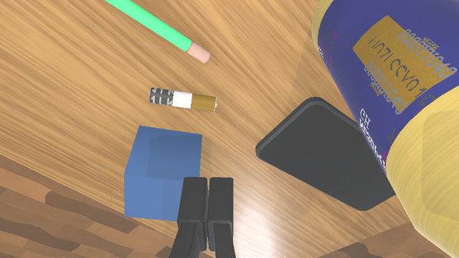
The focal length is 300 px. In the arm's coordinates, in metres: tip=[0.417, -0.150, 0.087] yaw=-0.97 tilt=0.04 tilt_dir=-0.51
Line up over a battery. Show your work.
Battery: at (182, 99)
Spot straight below the gripper: (212, 87)
Error right in the picture: about -0.020 m
Error up in the picture: about -0.003 m
Picture right, in the arm's axes = (cos(yaw), sin(yaw)) = (cos(-0.97), sin(-0.97)) = (0.565, -0.825)
Picture up, in the arm's axes = (-sin(yaw), cos(yaw)) = (0.825, 0.565)
Move = error right * picture right + error up * picture up = -0.020 * (0.565, -0.825) + (-0.003) * (0.825, 0.565) = (-0.014, 0.015) m
New position = tip + move = (0.417, -0.150) + (-0.014, 0.015) = (0.403, -0.135) m
Distance to move = sqrt((-0.014)^2 + 0.015^2) = 0.021 m
Lined up already (within 0.02 m)? 0.021 >= 0.02, so no
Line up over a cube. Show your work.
Cube: at (159, 172)
Spot straight below the gripper: (212, 87)
Error right in the picture: about -0.035 m
Error up in the picture: about -0.038 m
Picture right, in the arm's axes = (cos(yaw), sin(yaw)) = (cos(-0.97), sin(-0.97)) = (0.565, -0.825)
Picture up, in the arm's axes = (-sin(yaw), cos(yaw)) = (0.825, 0.565)
Move = error right * picture right + error up * picture up = -0.035 * (0.565, -0.825) + (-0.038) * (0.825, 0.565) = (-0.051, 0.007) m
New position = tip + move = (0.417, -0.150) + (-0.051, 0.007) = (0.366, -0.143) m
Distance to move = sqrt((-0.051)^2 + 0.007^2) = 0.051 m
Lined up already (within 0.02 m)? 0.051 >= 0.02, so no
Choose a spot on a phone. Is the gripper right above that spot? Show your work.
Phone: at (327, 155)
Spot straight below the gripper: (212, 87)
Error right in the picture: about 0.090 m
Error up in the picture: about -0.060 m
Picture right, in the arm's axes = (cos(yaw), sin(yaw)) = (cos(-0.97), sin(-0.97)) = (0.565, -0.825)
Picture up, in the arm's axes = (-sin(yaw), cos(yaw)) = (0.825, 0.565)
Move = error right * picture right + error up * picture up = 0.090 * (0.565, -0.825) + (-0.060) * (0.825, 0.565) = (0.001, -0.108) m
New position = tip + move = (0.417, -0.150) + (0.001, -0.108) = (0.418, -0.258) m
Distance to move = sqrt(0.001^2 + (-0.108)^2) = 0.108 m
Lined up (within 0.02 m)? 0.108 >= 0.02, so no
